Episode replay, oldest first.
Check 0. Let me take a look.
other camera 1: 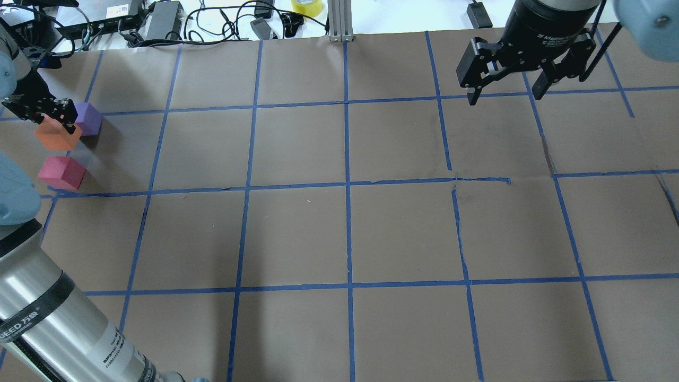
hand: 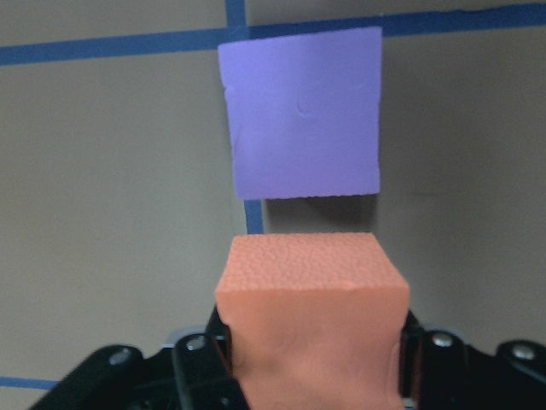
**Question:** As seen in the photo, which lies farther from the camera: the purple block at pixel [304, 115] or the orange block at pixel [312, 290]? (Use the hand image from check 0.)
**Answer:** purple block

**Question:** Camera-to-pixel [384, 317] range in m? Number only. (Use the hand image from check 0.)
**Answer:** 0.127

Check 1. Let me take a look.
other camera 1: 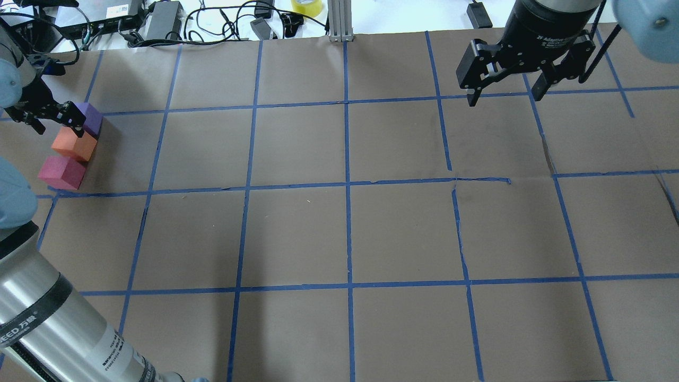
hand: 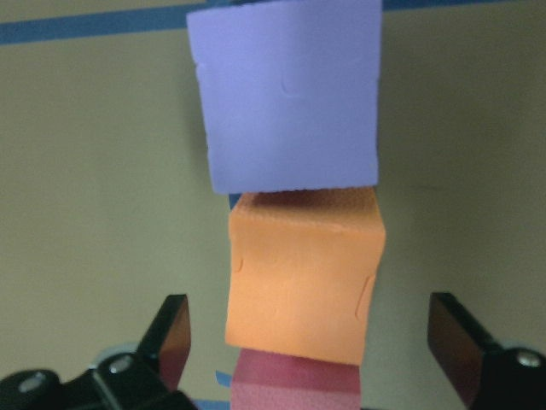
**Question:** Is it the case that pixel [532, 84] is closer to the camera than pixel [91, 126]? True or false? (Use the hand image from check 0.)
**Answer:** True

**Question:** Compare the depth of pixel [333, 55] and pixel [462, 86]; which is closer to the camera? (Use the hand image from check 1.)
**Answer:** pixel [333, 55]

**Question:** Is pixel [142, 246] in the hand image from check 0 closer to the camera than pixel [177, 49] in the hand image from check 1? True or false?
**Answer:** False

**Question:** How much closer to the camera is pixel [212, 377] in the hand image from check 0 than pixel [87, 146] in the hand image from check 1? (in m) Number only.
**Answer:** 0.122

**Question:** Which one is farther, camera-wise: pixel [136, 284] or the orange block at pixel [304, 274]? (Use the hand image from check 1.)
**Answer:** pixel [136, 284]

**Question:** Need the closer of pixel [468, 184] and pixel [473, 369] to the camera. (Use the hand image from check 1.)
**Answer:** pixel [473, 369]

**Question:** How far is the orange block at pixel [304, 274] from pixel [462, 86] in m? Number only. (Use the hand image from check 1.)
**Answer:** 0.108

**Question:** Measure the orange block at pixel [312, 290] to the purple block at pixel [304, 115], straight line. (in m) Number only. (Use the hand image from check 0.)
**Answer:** 0.065

